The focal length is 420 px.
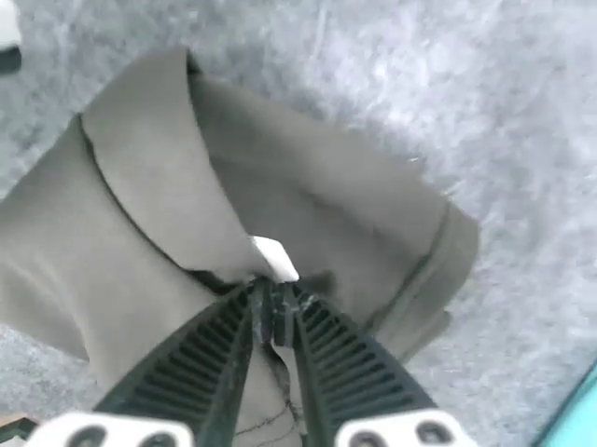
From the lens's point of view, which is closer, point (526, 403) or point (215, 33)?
point (215, 33)

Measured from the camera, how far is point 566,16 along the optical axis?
0.185m

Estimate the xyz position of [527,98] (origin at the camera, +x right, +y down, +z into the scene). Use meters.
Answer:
(0.101, -0.058, 0.193)

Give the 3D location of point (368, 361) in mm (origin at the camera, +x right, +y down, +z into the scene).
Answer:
(14, 31, 95)

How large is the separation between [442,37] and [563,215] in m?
0.108

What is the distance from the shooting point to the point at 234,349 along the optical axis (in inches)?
3.93

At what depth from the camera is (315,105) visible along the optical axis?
0.182 m

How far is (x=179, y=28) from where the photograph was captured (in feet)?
0.548

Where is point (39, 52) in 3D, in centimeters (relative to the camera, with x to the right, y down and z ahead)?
(-10.4, -6.7, 16.4)

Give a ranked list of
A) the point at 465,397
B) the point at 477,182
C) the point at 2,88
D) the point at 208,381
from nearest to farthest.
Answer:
the point at 208,381 → the point at 2,88 → the point at 477,182 → the point at 465,397

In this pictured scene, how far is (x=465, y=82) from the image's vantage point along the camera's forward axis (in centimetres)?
18.8

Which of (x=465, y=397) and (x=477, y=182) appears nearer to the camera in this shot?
(x=477, y=182)

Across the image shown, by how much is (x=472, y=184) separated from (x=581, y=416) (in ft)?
0.486

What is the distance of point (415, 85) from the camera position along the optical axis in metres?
0.185

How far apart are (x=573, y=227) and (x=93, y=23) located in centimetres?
23.7

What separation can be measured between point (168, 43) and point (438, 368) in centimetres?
20.5

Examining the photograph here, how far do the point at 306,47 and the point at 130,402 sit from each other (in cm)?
14.8

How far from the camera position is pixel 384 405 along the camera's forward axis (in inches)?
3.29

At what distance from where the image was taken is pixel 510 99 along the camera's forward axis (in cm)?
19.2

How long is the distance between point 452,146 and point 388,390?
0.139m

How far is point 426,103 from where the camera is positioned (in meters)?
0.188

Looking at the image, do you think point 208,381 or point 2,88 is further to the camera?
point 2,88

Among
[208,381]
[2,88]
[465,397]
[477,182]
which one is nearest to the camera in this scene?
[208,381]
